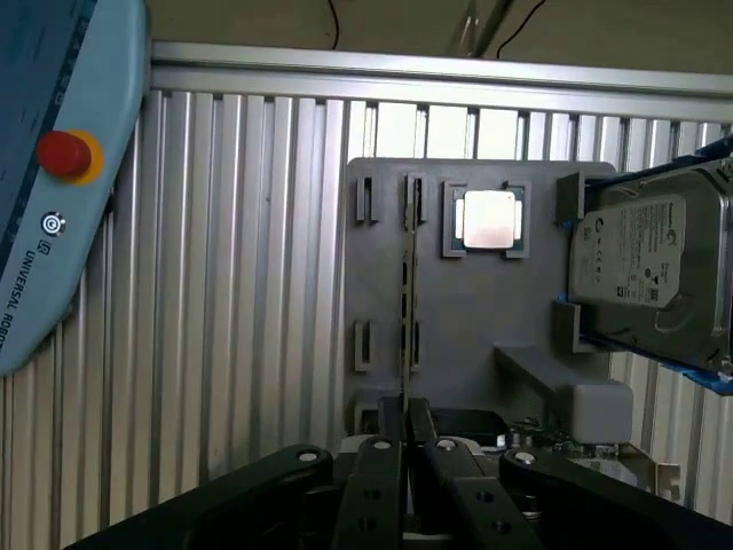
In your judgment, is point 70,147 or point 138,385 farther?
point 138,385

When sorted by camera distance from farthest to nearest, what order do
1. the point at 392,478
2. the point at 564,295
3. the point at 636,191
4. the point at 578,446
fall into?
1. the point at 564,295
2. the point at 578,446
3. the point at 636,191
4. the point at 392,478

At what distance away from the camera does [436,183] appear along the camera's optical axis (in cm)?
34.2

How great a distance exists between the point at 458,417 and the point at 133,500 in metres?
0.270

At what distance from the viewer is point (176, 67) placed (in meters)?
0.347

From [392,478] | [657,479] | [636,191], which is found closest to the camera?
[392,478]

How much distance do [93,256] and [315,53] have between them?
0.235 meters

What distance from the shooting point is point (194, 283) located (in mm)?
353

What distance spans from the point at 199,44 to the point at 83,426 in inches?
12.45

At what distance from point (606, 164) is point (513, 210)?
86 mm

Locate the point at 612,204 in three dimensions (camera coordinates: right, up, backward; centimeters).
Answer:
(15.7, 4.8, -28.5)

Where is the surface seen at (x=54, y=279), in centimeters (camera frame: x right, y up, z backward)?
(-21.8, 0.1, -31.3)

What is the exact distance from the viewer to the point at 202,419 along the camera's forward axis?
359mm

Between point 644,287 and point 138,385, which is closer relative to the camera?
point 644,287

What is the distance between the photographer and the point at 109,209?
0.343m

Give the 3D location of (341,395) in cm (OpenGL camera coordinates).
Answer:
(-1.9, -9.2, -35.9)

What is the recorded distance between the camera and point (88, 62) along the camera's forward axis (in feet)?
0.993

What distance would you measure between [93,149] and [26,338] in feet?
0.468

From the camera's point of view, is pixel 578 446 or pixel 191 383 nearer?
pixel 578 446

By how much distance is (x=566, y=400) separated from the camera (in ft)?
0.726

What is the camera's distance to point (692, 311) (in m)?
0.217

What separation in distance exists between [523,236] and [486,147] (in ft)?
0.250

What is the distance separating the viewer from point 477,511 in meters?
0.078
